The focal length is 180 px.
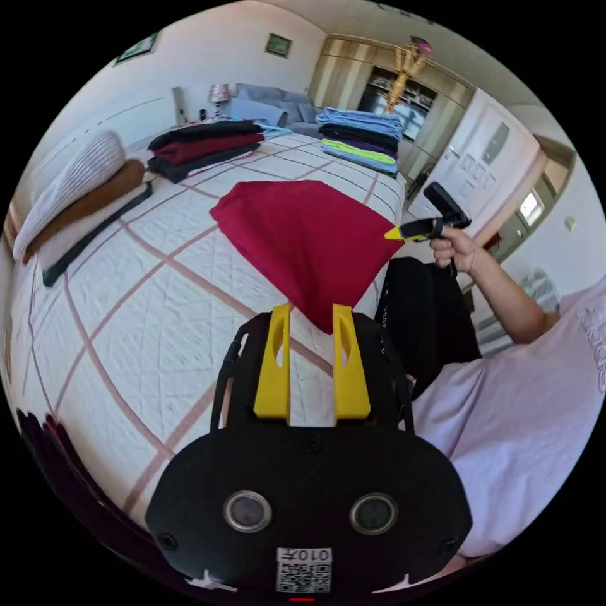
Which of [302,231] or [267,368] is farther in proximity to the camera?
[302,231]

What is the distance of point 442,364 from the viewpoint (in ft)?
0.952

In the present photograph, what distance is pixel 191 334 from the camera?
6.89 inches

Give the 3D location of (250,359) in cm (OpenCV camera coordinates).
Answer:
(-2.7, 2.4, 8.3)

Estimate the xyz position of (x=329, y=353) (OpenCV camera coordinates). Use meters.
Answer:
(0.032, 0.055, 0.218)

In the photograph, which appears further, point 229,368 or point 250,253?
point 250,253

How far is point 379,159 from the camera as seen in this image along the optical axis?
1.927 feet

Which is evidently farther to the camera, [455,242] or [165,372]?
[455,242]

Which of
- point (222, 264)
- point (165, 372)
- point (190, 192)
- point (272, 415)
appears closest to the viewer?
point (272, 415)

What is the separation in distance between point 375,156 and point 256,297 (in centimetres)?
86.3

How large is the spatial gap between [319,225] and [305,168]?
0.348m

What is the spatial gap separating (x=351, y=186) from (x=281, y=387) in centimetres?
59.1

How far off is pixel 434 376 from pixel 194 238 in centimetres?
49.1

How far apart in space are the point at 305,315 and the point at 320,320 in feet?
0.065

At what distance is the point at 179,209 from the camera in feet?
0.890

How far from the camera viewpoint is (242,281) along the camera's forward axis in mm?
222

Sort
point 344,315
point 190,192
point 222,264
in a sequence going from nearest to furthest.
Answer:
point 344,315 → point 222,264 → point 190,192

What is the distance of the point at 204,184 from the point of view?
329mm

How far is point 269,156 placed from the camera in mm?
479

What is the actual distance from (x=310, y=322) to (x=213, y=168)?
1.727ft

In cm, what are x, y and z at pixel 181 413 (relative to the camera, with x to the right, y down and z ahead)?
(-12.3, 10.3, 13.4)

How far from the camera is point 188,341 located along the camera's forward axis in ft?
0.559

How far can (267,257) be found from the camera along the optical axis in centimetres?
23.0
